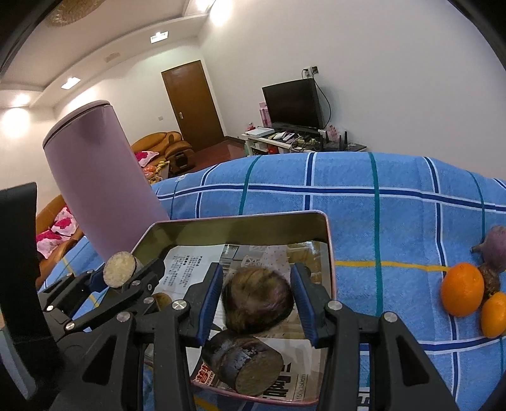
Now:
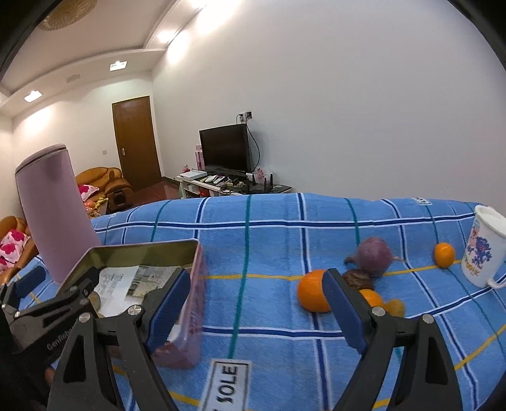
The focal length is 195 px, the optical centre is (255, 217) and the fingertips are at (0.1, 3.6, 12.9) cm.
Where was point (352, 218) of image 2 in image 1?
[479, 198]
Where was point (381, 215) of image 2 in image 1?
[498, 199]
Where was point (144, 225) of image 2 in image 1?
[228, 188]
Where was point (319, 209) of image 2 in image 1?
[451, 181]
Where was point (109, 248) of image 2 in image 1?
[180, 223]
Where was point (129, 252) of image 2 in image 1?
[210, 226]
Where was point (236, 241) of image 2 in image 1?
[362, 214]
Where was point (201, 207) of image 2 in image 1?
[310, 165]
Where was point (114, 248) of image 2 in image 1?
[188, 222]
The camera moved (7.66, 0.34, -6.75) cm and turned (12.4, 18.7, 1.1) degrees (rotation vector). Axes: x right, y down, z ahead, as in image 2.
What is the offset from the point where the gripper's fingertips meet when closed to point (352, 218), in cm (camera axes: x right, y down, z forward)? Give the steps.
Same point in image 1: (479, 198)
Lens distortion: too large to triangulate
Depth by eye ≈ 25.6 cm
Right of the camera ≈ 14.0 cm
Down from the camera ≈ 0.2 cm
Offset = (right, down, depth) - fingertips = (14.0, 0.2, 25.6) - (0.1, 3.6, 12.9) = (13.9, -3.4, 12.7) cm
Would closing now pinch that exact spot? no
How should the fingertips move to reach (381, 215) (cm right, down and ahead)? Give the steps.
Same point in image 1: (498, 199)
Lens distortion: too large to triangulate
Depth by eye ≈ 24.9 cm
Right of the camera ≈ 18.9 cm
Down from the camera ≈ -0.3 cm
Offset = (right, down, depth) - fingertips = (18.9, -0.3, 24.9) - (0.1, 3.6, 12.9) = (18.8, -3.9, 12.0) cm
Would closing now pinch that exact spot? no
